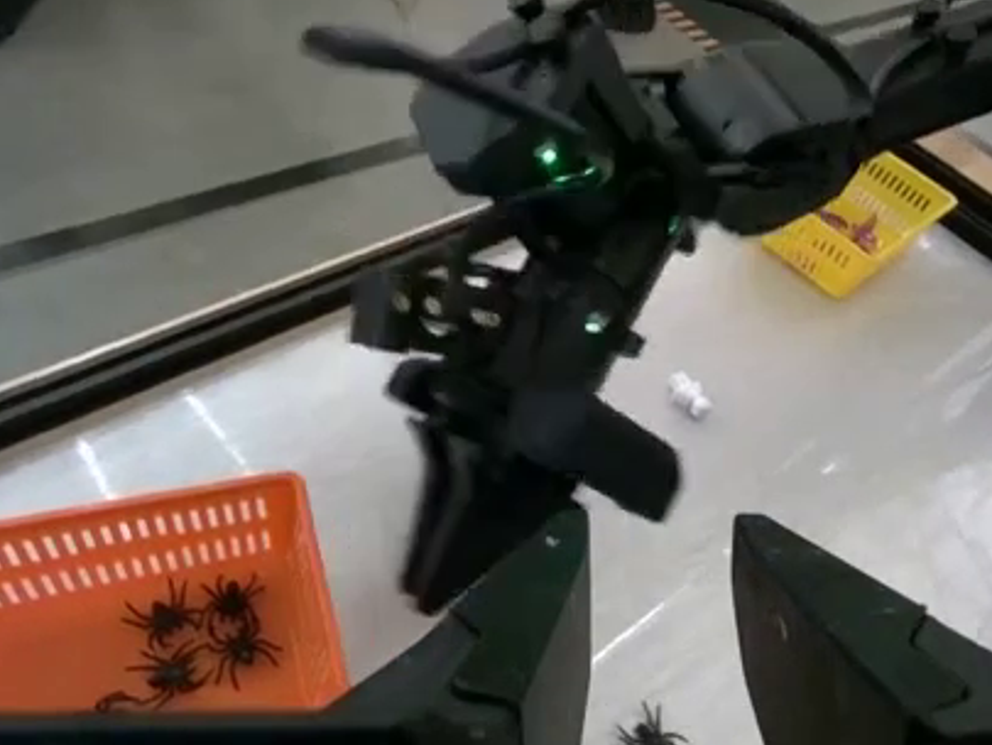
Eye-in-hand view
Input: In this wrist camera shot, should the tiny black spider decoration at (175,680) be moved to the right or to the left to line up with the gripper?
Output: right
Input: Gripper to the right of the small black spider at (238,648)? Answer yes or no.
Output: yes
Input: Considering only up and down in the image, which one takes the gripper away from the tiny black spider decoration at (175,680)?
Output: up
